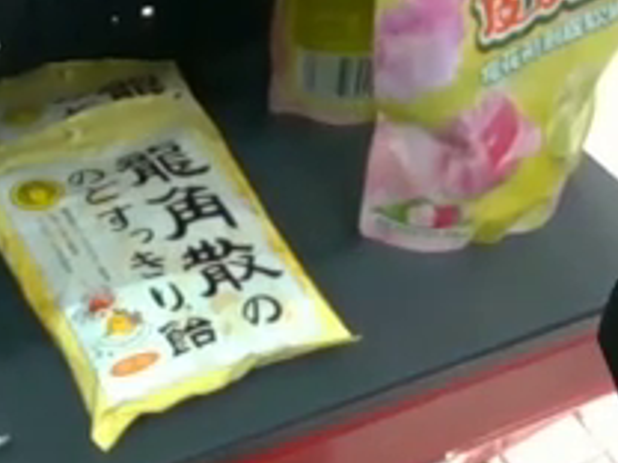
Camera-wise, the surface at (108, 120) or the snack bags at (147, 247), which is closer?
The snack bags at (147, 247).
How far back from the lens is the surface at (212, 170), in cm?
51.2 centimetres from the camera.
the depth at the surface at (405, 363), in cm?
Close to 46.6 centimetres.
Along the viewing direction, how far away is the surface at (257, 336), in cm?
I'd say 44.3 centimetres.
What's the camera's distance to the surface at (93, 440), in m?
Maybe 0.406 metres.
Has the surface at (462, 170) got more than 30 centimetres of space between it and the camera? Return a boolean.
true
